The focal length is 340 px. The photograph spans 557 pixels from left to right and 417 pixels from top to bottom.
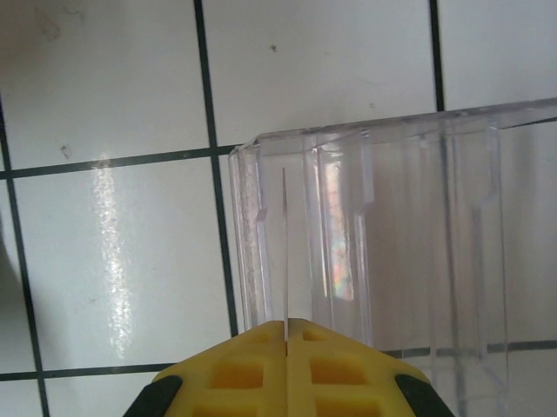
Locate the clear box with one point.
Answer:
(418, 217)

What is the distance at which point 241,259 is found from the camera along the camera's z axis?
6.21 inches

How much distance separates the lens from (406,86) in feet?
0.481

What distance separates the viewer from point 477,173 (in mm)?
147

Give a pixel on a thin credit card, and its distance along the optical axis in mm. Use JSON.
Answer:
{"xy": [285, 243], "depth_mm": 155}

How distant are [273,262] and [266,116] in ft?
0.215

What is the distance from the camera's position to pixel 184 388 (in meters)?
0.059

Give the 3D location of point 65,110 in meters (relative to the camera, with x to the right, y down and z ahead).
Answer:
(-0.099, -0.047, 0.158)

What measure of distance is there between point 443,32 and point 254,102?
85mm

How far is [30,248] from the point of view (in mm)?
164

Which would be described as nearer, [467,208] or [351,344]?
[351,344]

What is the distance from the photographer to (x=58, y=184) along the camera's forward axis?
16.1cm

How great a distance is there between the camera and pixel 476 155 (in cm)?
14.7

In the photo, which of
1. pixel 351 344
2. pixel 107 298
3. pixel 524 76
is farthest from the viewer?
pixel 107 298

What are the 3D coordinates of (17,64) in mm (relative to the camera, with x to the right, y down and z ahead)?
(-121, -68, 158)

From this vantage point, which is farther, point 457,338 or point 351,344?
point 457,338

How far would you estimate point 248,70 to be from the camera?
15.1 cm

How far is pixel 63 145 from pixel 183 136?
58mm

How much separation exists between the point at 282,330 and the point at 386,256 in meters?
0.086
